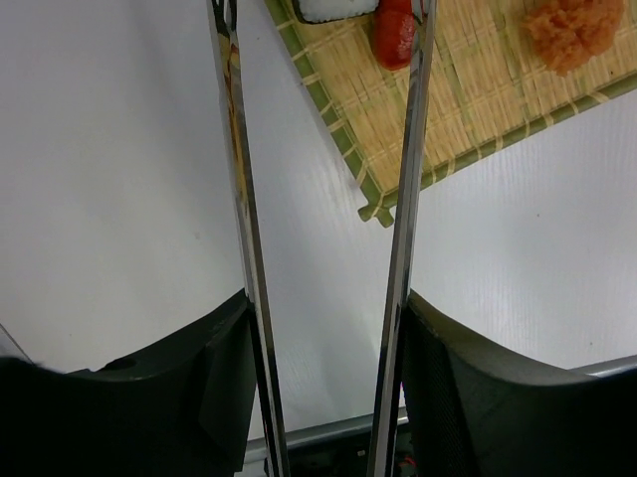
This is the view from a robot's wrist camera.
the woven mat @ (468,109) distance from lens:
9 inches
distance from camera to the spot at (560,133):
10 inches
the spot at (260,138) camera distance:
10 inches
